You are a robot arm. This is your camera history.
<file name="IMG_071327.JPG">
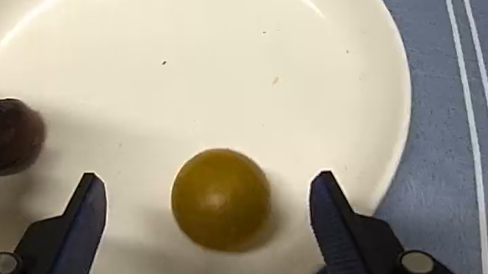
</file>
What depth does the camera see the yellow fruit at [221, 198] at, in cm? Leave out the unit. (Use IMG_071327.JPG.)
14.6
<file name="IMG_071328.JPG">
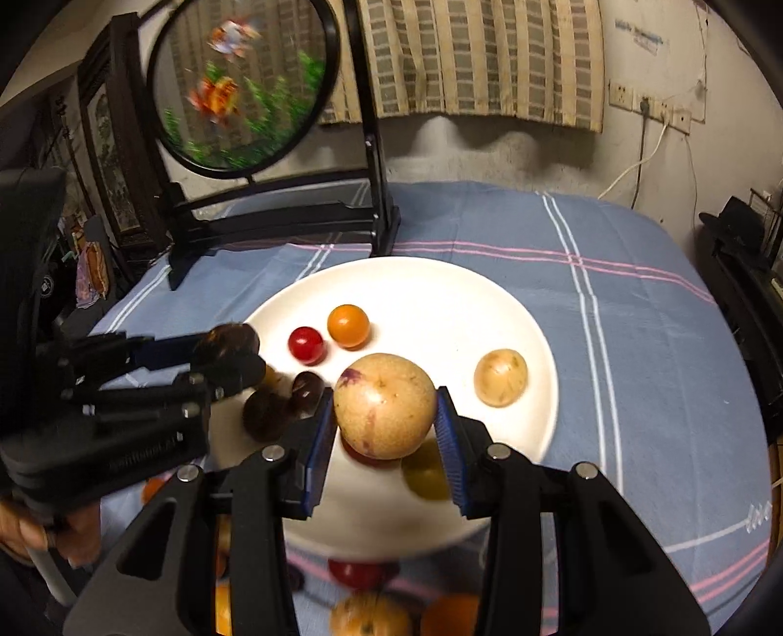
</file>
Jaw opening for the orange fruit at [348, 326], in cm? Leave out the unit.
3.8
